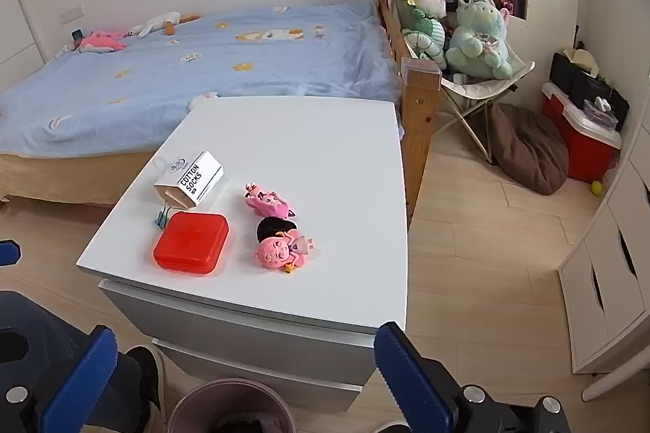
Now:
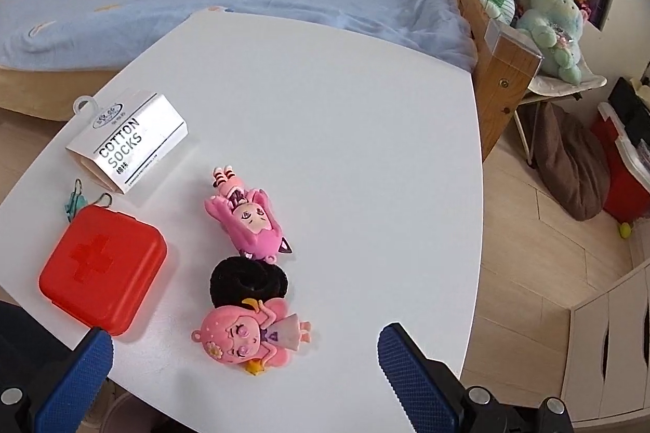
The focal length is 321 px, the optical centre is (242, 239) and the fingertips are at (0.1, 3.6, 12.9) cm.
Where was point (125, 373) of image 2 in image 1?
[215, 289]
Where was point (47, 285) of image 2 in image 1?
[161, 255]
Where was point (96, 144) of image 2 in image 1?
[177, 179]
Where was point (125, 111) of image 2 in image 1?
[188, 162]
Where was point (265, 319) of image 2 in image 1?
[289, 240]
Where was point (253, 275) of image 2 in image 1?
[278, 225]
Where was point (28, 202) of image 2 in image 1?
[123, 226]
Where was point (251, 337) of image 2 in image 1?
[284, 246]
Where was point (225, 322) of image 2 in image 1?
[269, 242]
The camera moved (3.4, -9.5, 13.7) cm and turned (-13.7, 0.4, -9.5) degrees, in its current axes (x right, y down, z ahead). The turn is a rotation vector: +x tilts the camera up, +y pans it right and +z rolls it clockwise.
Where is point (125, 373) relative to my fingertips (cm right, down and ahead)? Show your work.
Same point in image 1: (215, 289)
Lens distortion: too large to triangulate
Estimated depth ≈ 14.7 cm
Right of the camera ≈ -6.0 cm
Down from the camera ≈ 6.9 cm
From the fingertips = (right, down, depth) - fingertips = (-6.0, 6.9, 14.7) - (0.1, 3.6, 12.9) = (-6.1, 3.3, 1.8) cm
Would closing now pinch that exact spot? no
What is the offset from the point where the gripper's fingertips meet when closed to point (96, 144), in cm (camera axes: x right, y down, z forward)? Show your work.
Same point in image 1: (177, 179)
Lens distortion: too large to triangulate
Estimated depth ≈ 17.4 cm
Right of the camera ≈ -8.9 cm
Down from the camera ≈ -5.8 cm
From the fingertips = (right, down, depth) - fingertips = (-8.9, -5.8, 17.4) - (0.1, 3.6, 12.9) = (-9.0, -9.4, 4.5) cm
Would closing now pinch that exact spot? no
